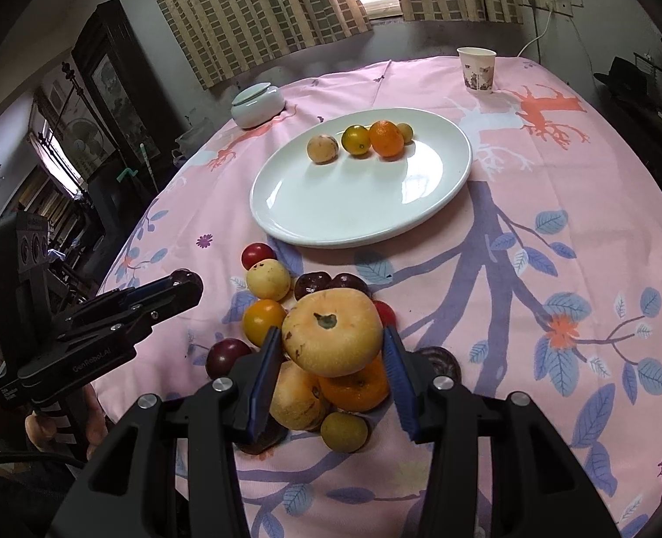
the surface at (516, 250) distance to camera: 184 mm
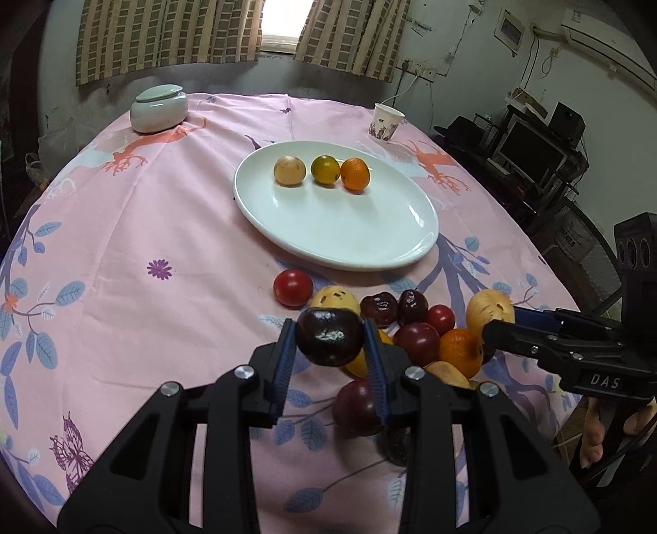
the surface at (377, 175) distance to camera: 374 mm
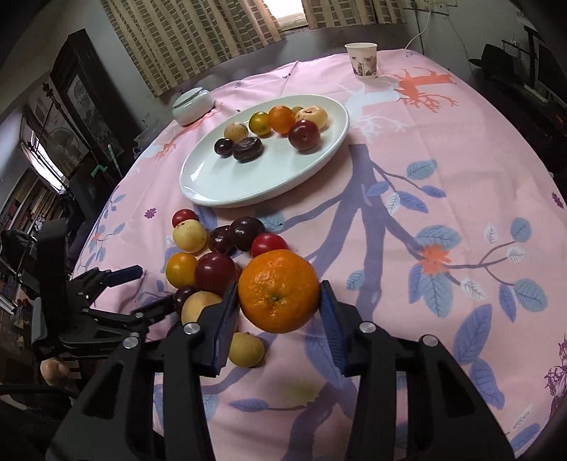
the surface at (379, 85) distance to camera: 325 mm
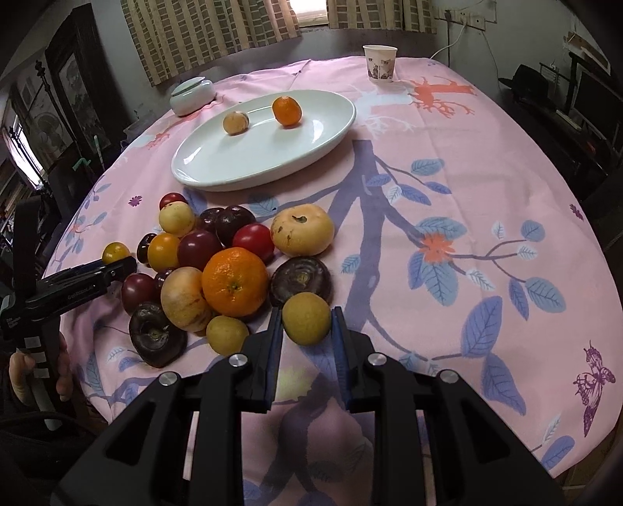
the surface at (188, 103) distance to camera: 496 mm
